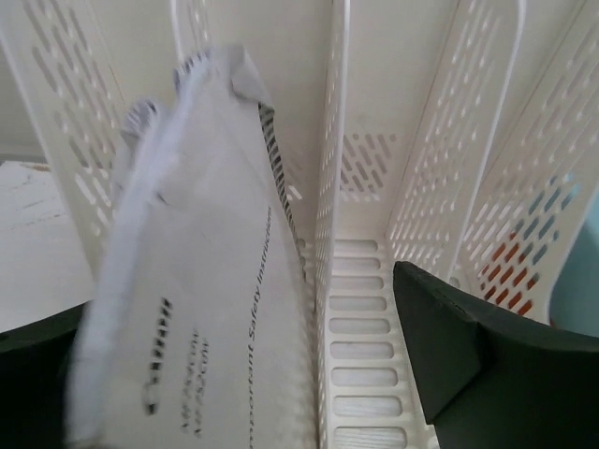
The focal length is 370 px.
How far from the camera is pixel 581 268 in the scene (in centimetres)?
24.3

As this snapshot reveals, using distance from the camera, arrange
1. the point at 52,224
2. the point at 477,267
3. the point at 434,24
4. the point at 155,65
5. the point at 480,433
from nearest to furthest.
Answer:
the point at 480,433
the point at 434,24
the point at 155,65
the point at 477,267
the point at 52,224

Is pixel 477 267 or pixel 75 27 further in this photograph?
pixel 477 267

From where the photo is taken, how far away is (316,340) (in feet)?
1.079

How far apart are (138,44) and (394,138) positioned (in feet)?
0.681

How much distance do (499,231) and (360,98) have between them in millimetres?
170

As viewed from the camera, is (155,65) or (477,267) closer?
(155,65)

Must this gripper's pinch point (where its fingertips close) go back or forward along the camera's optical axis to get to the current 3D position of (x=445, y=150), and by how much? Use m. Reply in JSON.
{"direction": "forward", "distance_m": 0.105}

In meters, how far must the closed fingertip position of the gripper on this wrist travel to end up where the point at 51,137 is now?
0.154

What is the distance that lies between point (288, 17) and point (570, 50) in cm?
18.0

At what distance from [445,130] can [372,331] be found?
18.8 cm

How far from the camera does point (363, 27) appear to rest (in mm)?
238

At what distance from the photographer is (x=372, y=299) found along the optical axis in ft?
1.180

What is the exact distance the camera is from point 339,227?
0.393 meters

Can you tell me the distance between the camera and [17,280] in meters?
0.374

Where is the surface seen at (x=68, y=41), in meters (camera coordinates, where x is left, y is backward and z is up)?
(0.136, -0.212, 0.110)

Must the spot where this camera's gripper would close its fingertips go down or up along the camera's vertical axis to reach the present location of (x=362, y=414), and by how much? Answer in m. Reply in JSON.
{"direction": "down", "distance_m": 0.134}

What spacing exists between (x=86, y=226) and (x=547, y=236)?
0.313 meters

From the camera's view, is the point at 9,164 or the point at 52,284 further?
the point at 9,164

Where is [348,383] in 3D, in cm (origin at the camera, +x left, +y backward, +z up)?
(-4.0, -31.0, -13.1)

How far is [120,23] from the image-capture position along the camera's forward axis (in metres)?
0.242

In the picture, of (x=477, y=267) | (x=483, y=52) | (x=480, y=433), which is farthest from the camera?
(x=477, y=267)

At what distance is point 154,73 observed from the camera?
0.881 ft

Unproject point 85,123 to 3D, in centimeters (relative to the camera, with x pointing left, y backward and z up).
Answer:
(13.7, -22.9, 6.7)

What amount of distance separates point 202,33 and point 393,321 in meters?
0.282

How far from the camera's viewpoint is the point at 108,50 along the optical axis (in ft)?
0.828

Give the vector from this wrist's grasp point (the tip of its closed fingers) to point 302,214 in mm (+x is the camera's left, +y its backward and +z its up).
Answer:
(-7, -214, 31)
